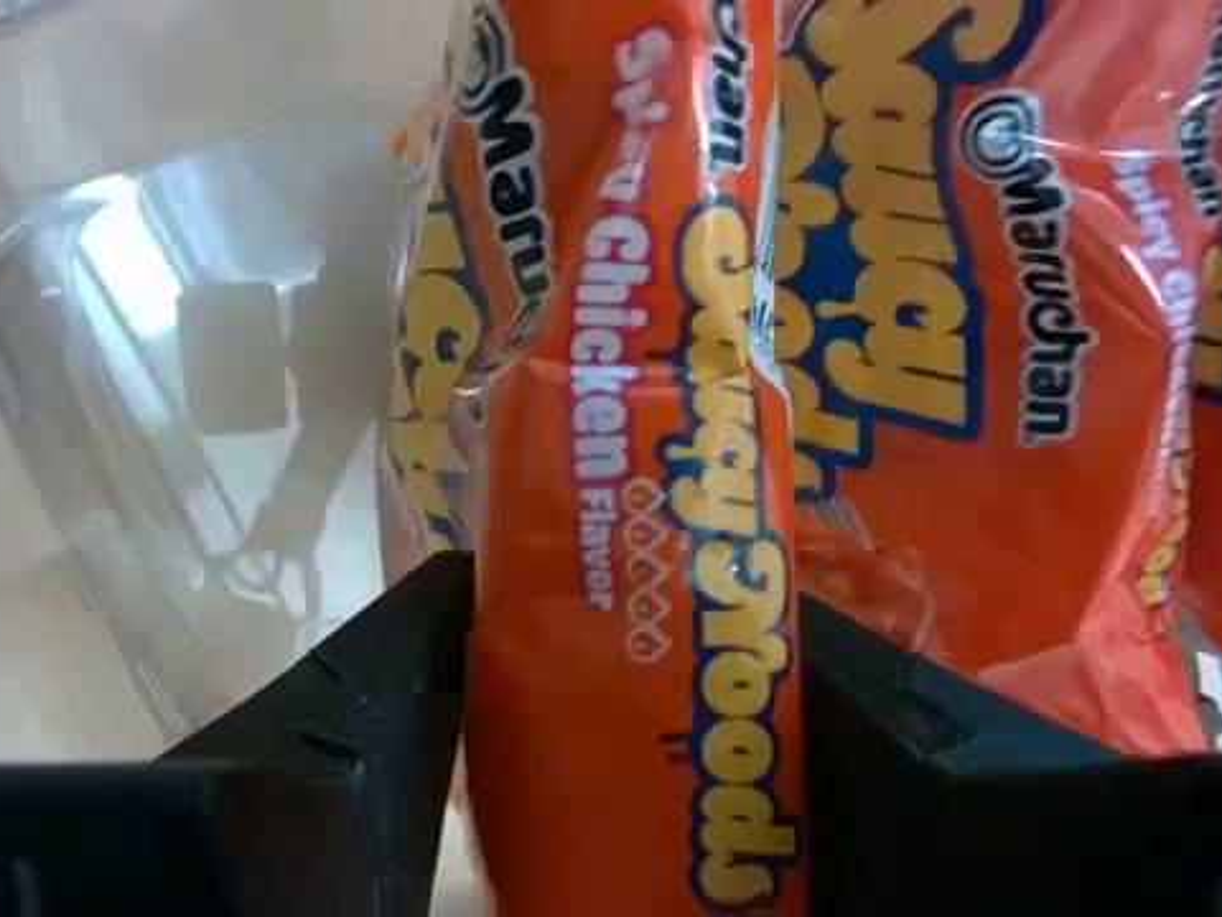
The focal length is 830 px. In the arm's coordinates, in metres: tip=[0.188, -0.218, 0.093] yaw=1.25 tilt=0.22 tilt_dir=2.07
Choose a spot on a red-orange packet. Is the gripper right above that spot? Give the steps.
Red-orange packet: pixel (645, 513)
Where the gripper would land: (599, 595)
Offset right in the picture ≈ -0.005 m, after correcting for the viewing angle (in raw pixels, the point is right of the landing spot)
Offset up in the picture ≈ 0.021 m
Picture right, in the arm's axes = (cos(yaw), sin(yaw)) = (cos(1.25), sin(1.25)) = (0.315, 0.949)
Picture up, in the arm's axes = (-sin(yaw), cos(yaw)) = (-0.949, 0.315)
Move = offset right × picture right + offset up × picture up = -0.005 × (0.315, 0.949) + 0.021 × (-0.949, 0.315) = (-0.022, 0.002) m
Goal = tip + move = (0.188, -0.218) + (-0.022, 0.002) = (0.166, -0.216) m
Length of the move = √((-0.022)² + 0.002²) = 0.022 m
Lined up (within 0.02 m)? 0.022 ≥ 0.02, so no
